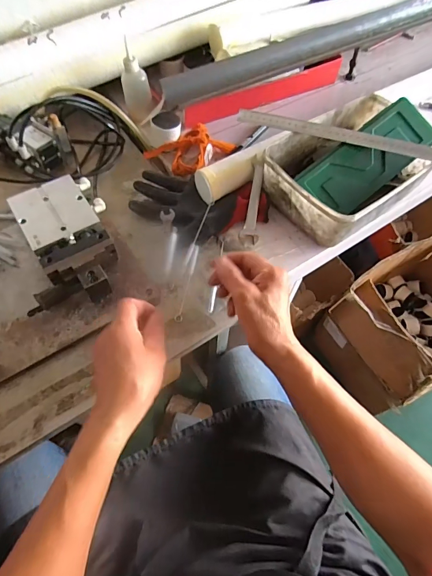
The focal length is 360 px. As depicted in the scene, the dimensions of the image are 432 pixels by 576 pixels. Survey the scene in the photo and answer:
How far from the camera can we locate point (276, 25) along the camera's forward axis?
714 mm

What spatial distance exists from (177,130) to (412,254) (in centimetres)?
81.2

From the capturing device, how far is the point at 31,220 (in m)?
0.497

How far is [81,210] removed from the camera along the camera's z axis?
51.2cm

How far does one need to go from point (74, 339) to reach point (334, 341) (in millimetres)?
844

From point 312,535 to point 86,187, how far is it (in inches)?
22.88

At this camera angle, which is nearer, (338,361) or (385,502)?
(385,502)

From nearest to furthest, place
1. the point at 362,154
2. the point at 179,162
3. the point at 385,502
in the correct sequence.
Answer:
the point at 385,502 → the point at 362,154 → the point at 179,162

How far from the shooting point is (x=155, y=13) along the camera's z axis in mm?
643

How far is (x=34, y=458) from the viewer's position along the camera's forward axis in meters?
0.511

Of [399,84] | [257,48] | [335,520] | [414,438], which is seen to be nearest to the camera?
[335,520]

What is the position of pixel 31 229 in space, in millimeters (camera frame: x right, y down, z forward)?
(-254, -81, 489)

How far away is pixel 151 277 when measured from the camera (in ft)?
1.680

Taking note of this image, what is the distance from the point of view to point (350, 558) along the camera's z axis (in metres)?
0.448

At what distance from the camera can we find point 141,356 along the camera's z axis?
0.365 m

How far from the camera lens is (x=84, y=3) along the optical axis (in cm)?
65.6

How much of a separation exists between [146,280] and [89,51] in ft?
1.449

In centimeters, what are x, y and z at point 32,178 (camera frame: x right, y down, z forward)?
(-31.7, -19.0, 61.3)

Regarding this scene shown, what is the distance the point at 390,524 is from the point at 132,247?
45.5 cm

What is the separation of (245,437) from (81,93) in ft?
1.945

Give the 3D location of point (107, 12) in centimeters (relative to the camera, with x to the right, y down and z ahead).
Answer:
(-19.0, -48.4, 62.5)

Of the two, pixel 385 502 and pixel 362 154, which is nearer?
pixel 385 502

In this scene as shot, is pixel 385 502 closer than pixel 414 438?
Yes
